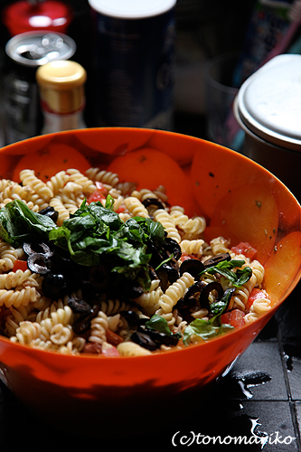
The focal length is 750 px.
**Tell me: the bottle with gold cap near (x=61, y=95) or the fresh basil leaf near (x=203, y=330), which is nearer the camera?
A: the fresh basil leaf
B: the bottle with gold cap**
A

